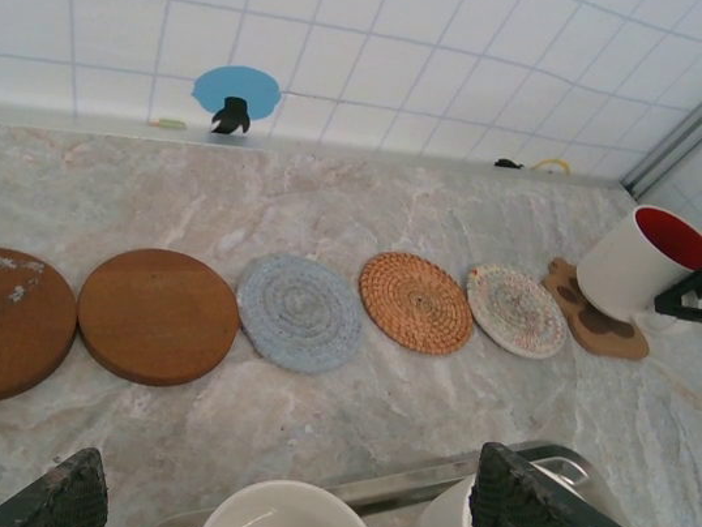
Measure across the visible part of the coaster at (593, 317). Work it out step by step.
True size: about 11.2 cm
Edges: (546, 276), (632, 359)
Apparent size = sqrt((632 - 546)^2 + (359 - 276)^2) = 120 px
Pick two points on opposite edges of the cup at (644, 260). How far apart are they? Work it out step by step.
True size: about 10.8 cm
Edges: (595, 306), (685, 223)
Apparent size = sqrt((685 - 595)^2 + (306 - 223)^2) = 122 px
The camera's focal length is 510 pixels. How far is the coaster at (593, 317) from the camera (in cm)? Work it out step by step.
Depth = focal length * true size / apparent size = 510 * 11.2 / 120 = 47.6 cm
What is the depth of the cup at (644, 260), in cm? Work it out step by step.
Depth = focal length * true size / apparent size = 510 * 10.8 / 122 = 45.1 cm
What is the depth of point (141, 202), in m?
0.42
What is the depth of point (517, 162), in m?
0.69
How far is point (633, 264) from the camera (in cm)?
44.2
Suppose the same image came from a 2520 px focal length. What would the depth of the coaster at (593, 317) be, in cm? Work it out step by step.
Depth = focal length * true size / apparent size = 2520 * 11.2 / 120 = 235.2 cm
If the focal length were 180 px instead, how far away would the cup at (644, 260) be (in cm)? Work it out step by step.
Depth = focal length * true size / apparent size = 180 * 10.8 / 122 = 15.9 cm
